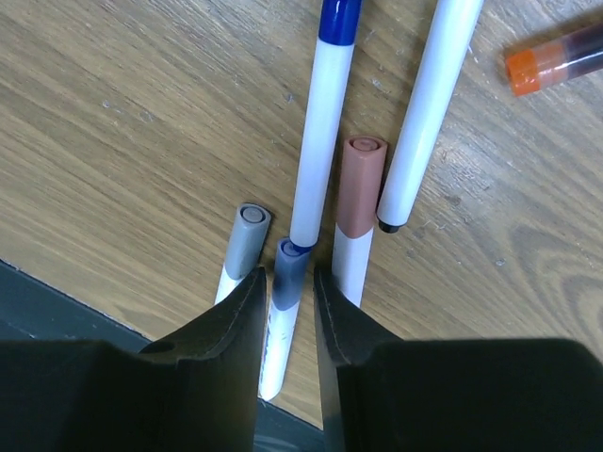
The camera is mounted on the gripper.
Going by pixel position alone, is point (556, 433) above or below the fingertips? below
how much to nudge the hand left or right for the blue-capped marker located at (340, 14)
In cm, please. right 1.4 cm
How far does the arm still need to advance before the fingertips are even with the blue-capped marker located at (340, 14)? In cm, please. 0.5 cm
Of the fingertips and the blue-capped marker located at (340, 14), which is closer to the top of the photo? the blue-capped marker located at (340, 14)
